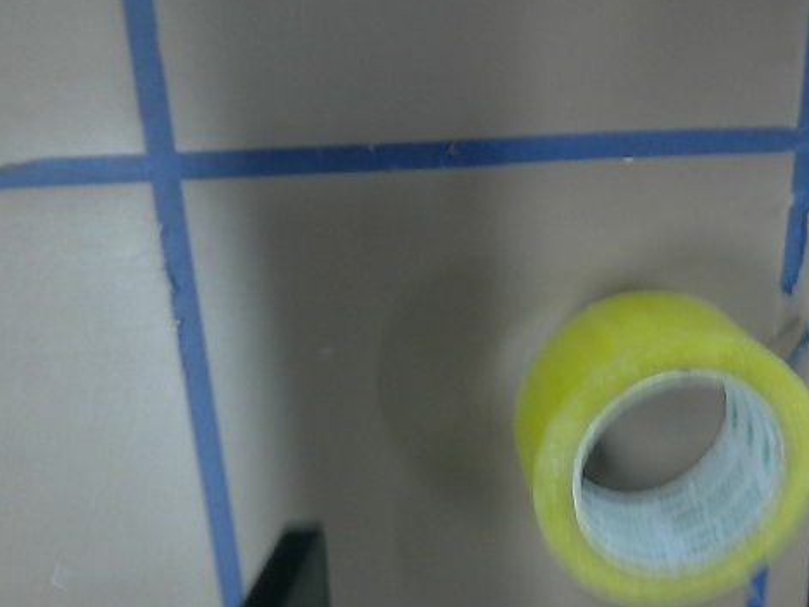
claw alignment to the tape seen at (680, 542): Right 5.4 centimeters, down 7.4 centimeters.
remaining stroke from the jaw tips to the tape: 15.7 centimeters.
